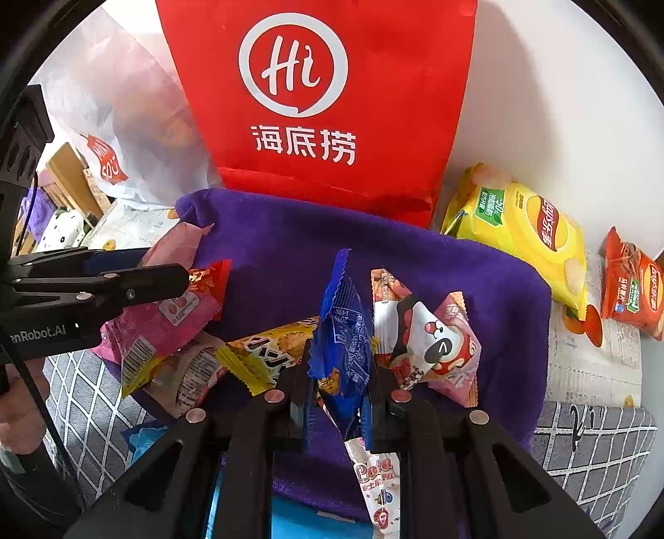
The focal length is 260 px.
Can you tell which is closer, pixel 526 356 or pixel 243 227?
pixel 526 356

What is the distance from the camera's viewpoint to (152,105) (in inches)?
6.47

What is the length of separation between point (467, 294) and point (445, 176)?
0.150m

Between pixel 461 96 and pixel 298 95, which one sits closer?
pixel 461 96

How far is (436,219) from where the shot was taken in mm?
228

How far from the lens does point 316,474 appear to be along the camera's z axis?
12.7 cm

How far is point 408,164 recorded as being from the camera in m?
0.158

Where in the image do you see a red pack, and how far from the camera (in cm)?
(207, 282), 19.0 cm

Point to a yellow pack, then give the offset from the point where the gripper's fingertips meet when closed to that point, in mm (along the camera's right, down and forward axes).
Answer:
[265,353], offset (-40, 2, 3)

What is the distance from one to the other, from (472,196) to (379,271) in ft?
0.427

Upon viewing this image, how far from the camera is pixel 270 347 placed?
5.25 inches

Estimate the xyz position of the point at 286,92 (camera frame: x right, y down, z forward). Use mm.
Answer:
(-36, -134, 142)

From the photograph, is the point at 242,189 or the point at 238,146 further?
the point at 242,189

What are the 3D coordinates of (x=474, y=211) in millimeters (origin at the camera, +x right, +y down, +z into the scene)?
(120, -61, 193)

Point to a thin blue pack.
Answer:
(342, 331)

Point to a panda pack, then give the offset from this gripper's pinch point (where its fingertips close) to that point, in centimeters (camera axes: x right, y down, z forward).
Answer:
(427, 339), offset (4.4, -0.8, -1.0)

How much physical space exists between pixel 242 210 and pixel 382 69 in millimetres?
178

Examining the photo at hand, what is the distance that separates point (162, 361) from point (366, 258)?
0.180 m

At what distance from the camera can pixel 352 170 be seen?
0.598ft

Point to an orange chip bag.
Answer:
(631, 285)

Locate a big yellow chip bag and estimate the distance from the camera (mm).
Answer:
[527, 231], 186 mm

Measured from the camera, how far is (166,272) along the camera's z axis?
0.113 metres

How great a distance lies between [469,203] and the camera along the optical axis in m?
0.196
